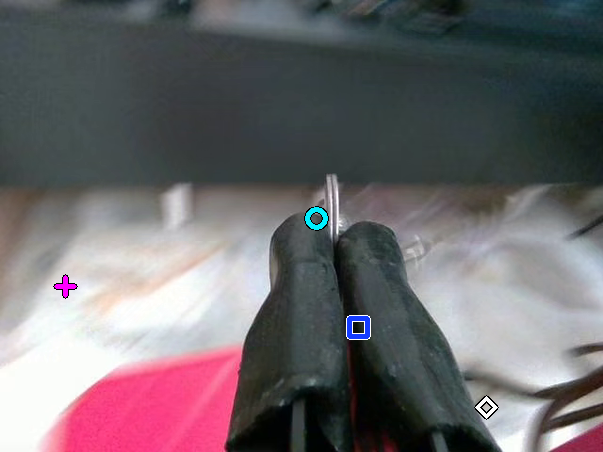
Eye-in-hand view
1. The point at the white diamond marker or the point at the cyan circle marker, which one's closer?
The point at the cyan circle marker.
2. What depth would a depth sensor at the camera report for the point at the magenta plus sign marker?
87.8 cm.
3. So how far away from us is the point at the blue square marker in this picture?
6.2 cm.
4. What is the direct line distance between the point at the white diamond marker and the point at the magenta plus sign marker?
98.3 cm.
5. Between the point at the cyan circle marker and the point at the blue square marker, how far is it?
3.8 cm.
